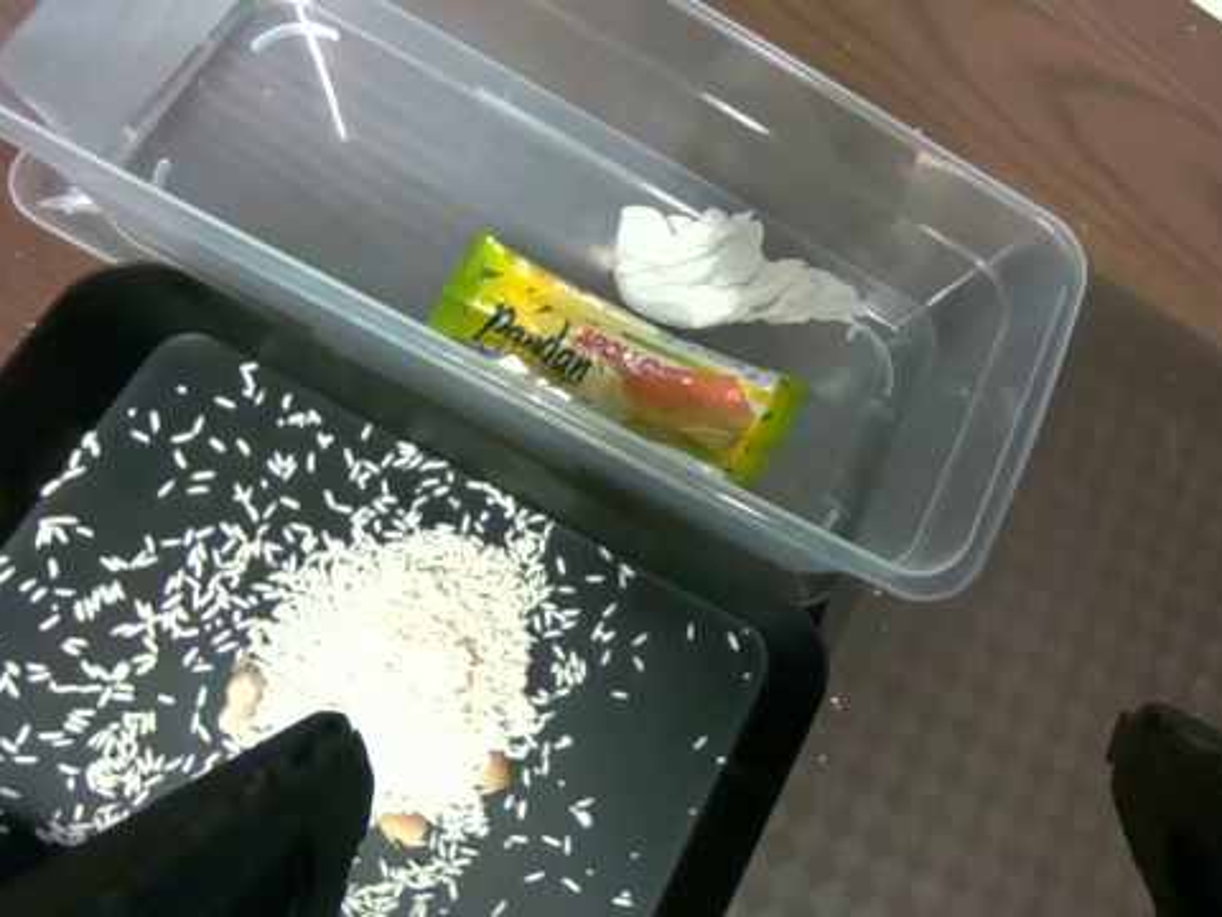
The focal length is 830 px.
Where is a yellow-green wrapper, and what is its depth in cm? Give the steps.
Pixel: (714, 406)
Endpoints: (455, 275), (783, 439)
Span in pixels = sqrt((783 - 455)^2 + (439 - 275)^2) = 367 px
Physical span ≈ 13.4 cm
Distance from the camera = focal length * physical span / span in pixels = 830 * 13.4 / 367 = 30.3 cm
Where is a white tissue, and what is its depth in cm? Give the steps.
Pixel: (696, 278)
Endpoints: (614, 265), (827, 273)
Span in pixels = sqrt((827 - 614)^2 + (273 - 265)^2) = 213 px
Physical span ≈ 8.3 cm
Distance from the camera = focal length * physical span / span in pixels = 830 * 8.3 / 213 = 32.3 cm
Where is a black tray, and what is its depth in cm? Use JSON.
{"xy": [143, 334], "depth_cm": 28.0}
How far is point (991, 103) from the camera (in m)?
0.40
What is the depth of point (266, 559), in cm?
28.1
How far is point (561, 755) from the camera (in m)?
0.29
